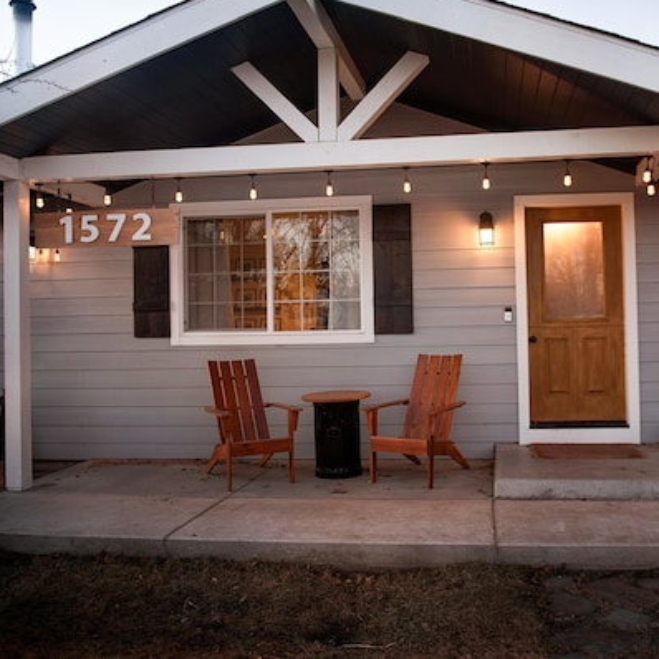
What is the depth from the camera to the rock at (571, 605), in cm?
289.5
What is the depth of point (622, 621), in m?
2.74
